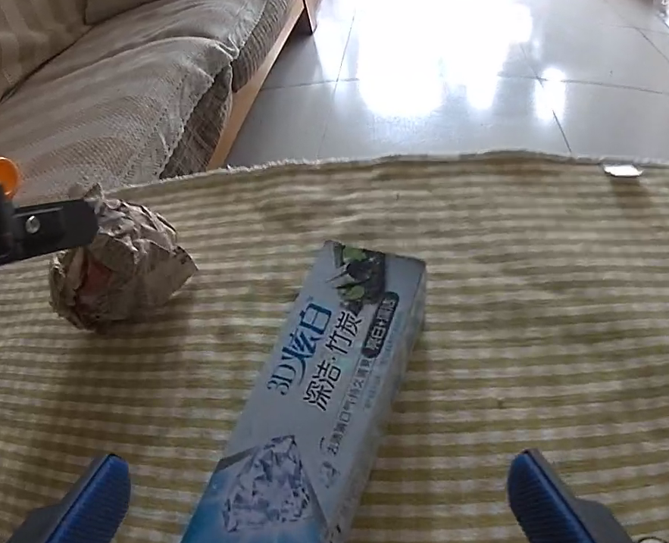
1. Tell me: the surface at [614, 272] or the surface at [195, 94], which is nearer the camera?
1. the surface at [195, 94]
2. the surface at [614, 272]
2
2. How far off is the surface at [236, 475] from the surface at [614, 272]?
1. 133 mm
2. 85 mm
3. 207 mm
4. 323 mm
3
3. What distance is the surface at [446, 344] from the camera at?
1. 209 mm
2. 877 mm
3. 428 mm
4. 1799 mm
1
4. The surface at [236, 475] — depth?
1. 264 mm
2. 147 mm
2
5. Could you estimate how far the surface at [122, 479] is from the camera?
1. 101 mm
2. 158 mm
1
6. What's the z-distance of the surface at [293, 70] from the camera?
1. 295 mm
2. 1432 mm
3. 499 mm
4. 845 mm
2
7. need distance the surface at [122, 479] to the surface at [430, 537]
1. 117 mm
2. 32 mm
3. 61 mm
1
